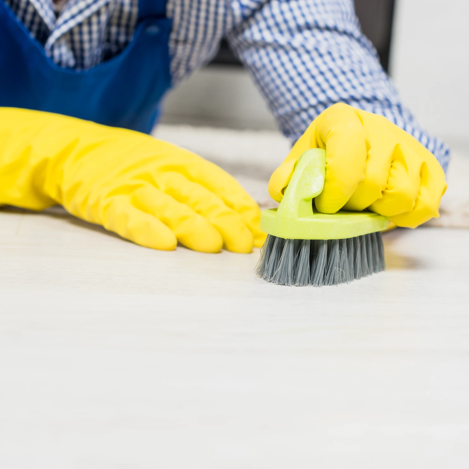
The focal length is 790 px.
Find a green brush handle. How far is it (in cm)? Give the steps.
Location: (303, 211)
Edge pixels: (283, 196), (380, 231)
Apparent span = sqrt((380 - 283)**2 + (231 - 196)**2) = 103 px
Physical span ~ 7.3 cm
Distance = focal length * physical span / apparent span = 790 * 7.3 / 103 = 56.0 cm
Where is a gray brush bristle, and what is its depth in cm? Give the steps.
Location: (321, 260)
Edge pixels: (257, 265), (383, 256)
Apparent span = sqrt((383 - 257)**2 + (265 - 256)**2) = 126 px
Physical span ~ 9.3 cm
Distance = focal length * physical span / apparent span = 790 * 9.3 / 126 = 58.3 cm
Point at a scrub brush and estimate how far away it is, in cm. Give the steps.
Location: (318, 235)
Edge pixels: (281, 201), (365, 276)
Apparent span = sqrt((365 - 281)**2 + (276 - 201)**2) = 113 px
Physical span ~ 8.1 cm
Distance = focal length * physical span / apparent span = 790 * 8.1 / 113 = 56.6 cm
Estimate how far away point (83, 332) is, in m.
0.48
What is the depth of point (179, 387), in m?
0.43
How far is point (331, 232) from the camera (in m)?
0.56
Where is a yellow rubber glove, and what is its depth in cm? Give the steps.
Location: (368, 168)
Edge pixels: (297, 142), (443, 193)
Apparent span = sqrt((443 - 297)**2 + (193 - 142)**2) = 155 px
Physical span ~ 11.4 cm
Distance = focal length * physical span / apparent span = 790 * 11.4 / 155 = 58.1 cm
